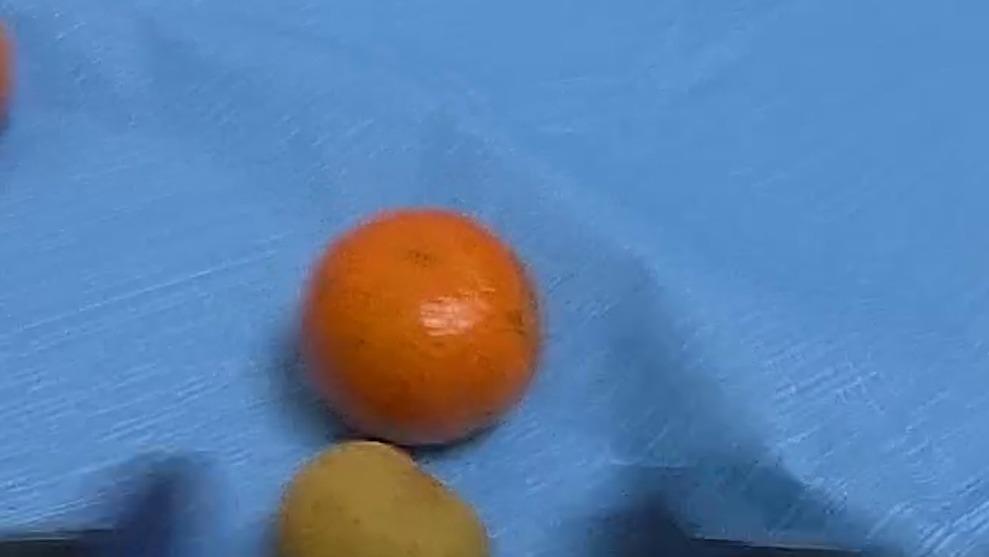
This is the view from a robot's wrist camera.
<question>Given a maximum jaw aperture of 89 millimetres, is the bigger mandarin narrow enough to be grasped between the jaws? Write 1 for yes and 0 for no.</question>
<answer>1</answer>
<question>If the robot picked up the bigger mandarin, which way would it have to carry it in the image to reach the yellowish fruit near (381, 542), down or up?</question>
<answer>down</answer>
